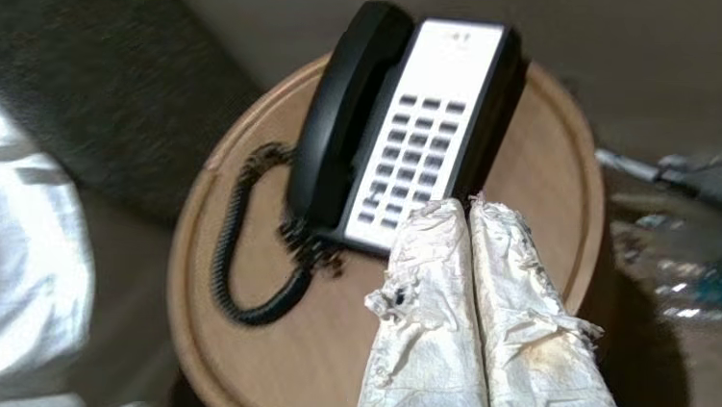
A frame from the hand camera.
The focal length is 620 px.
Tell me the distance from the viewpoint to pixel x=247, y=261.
58.4 centimetres
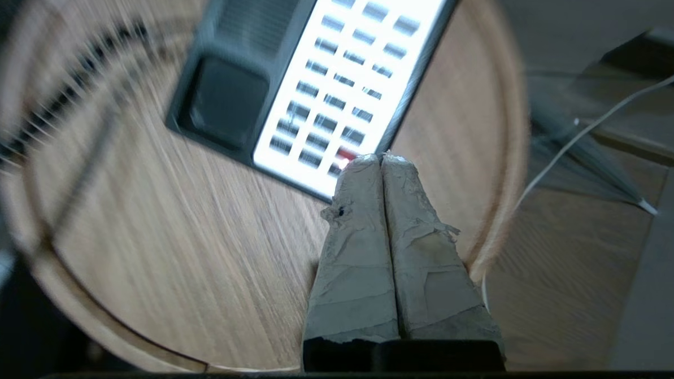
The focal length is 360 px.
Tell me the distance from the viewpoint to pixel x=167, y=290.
28.3 centimetres
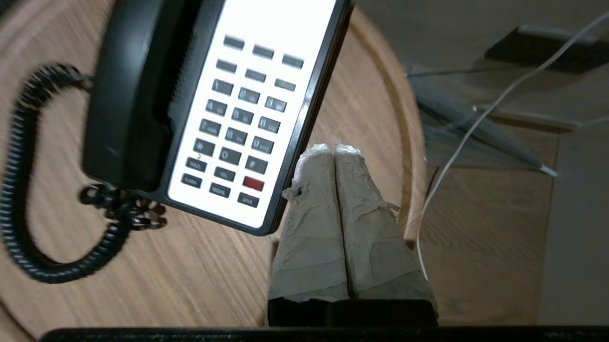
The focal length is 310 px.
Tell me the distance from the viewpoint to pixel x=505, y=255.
82.7 centimetres
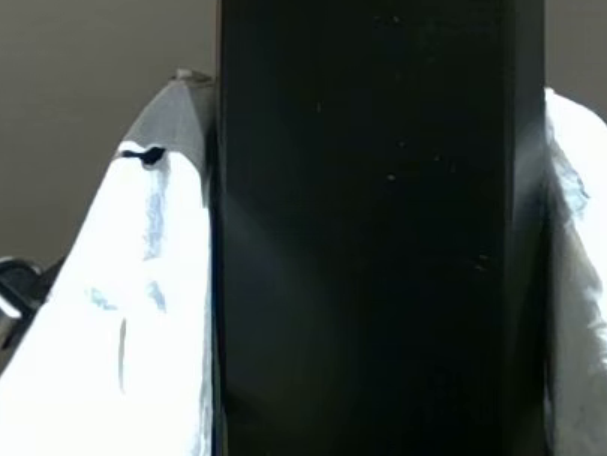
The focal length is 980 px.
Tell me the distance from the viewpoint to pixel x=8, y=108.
79.0 centimetres
